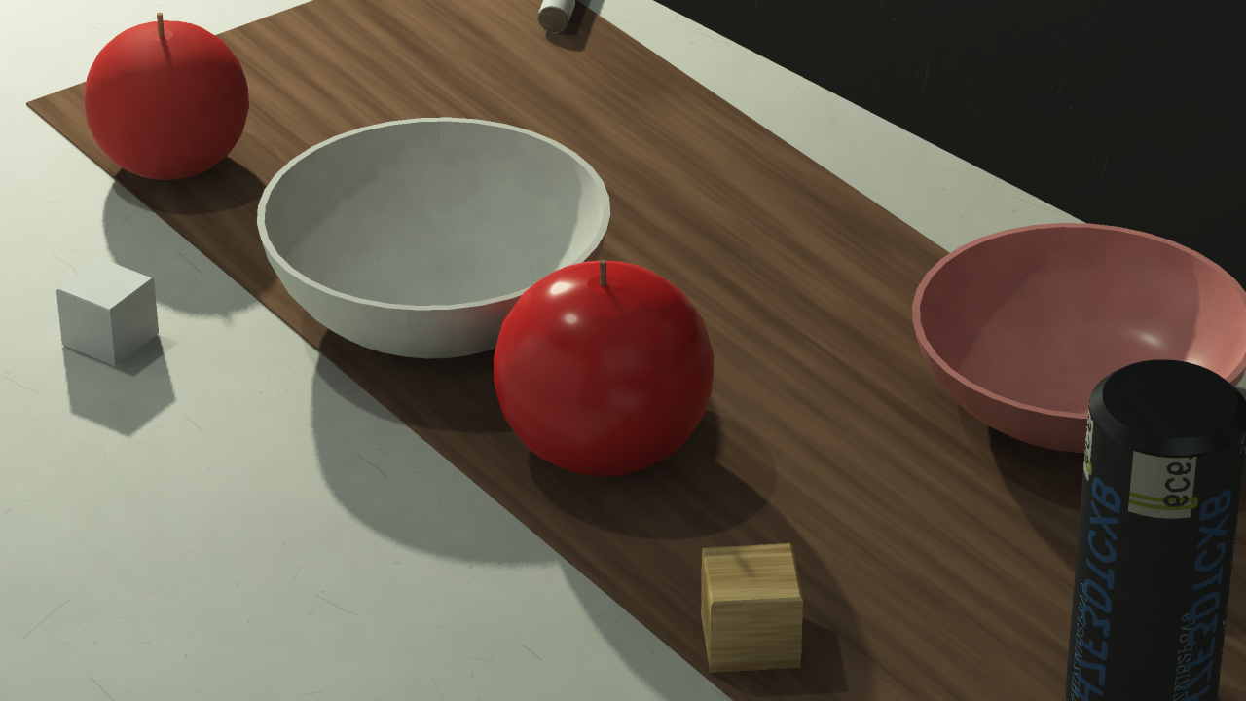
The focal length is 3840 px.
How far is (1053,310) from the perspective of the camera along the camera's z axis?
60.56 inches

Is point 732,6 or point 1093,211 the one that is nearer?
point 1093,211

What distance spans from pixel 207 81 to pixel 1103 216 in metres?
0.671

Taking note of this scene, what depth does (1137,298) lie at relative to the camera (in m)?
1.534

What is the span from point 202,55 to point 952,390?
1.194ft

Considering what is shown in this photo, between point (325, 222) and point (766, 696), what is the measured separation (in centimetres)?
32.4

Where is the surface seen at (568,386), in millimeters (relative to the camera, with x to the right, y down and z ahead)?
(-20, 13, 1420)

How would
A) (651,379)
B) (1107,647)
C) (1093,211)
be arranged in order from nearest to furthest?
(1107,647) < (651,379) < (1093,211)

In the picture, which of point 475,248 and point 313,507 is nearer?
point 313,507

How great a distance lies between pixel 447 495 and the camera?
1460 millimetres

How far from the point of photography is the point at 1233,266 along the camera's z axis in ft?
6.735

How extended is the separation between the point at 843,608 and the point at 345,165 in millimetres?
315

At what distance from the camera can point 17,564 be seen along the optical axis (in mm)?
1426

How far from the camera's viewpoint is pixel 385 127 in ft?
5.194

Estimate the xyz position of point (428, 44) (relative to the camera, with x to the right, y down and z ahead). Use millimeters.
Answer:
(-88, -138, 1733)

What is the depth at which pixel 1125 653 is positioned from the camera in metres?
1.311

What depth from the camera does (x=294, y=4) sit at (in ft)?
5.792

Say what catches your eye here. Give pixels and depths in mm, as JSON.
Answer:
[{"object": "can", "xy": [1155, 534], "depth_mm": 1279}]
